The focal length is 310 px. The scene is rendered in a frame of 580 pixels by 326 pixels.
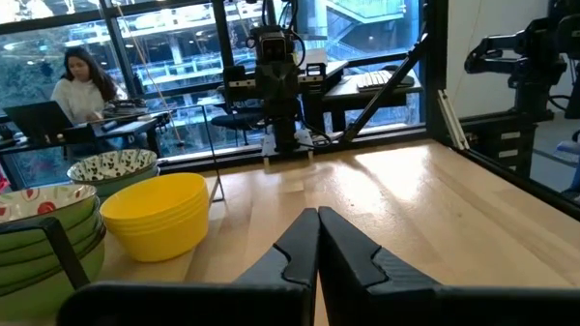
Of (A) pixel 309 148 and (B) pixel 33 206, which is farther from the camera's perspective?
(A) pixel 309 148

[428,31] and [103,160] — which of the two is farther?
[428,31]

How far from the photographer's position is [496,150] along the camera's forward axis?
0.854 m

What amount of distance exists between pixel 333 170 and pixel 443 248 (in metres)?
0.325

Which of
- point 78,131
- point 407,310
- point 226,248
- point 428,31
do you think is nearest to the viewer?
point 407,310

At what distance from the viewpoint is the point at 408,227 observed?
0.445m

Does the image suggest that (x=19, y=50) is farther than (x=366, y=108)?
Yes

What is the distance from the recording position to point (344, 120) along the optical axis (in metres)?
1.186

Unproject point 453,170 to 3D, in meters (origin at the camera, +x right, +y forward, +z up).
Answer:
(0.320, 0.609, -0.015)

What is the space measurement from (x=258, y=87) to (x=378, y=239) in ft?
1.108

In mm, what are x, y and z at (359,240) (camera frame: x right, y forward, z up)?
(17, 77, -19)

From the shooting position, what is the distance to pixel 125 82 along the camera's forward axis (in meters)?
3.021

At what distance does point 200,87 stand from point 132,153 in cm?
279.9

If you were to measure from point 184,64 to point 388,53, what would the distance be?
204.7 cm

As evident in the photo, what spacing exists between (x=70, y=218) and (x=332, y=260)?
30.3 centimetres

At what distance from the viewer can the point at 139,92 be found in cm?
306.5

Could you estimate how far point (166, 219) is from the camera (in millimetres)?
334

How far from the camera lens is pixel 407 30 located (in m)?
3.149

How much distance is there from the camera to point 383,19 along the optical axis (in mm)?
3102

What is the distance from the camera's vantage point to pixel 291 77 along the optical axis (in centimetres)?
57.6

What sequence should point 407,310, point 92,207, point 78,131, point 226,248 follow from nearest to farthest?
point 407,310, point 92,207, point 226,248, point 78,131

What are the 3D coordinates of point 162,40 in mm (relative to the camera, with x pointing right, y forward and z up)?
(-1214, 2969, 1169)

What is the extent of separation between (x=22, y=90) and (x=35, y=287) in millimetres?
3536
